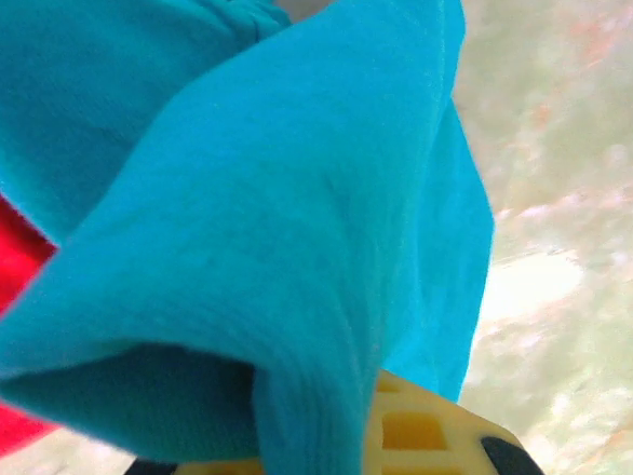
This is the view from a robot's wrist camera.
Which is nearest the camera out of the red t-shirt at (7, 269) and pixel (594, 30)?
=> The red t-shirt at (7, 269).
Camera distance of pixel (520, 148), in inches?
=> 9.7 inches.
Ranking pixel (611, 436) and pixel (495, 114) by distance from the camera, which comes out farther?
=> Pixel (611, 436).
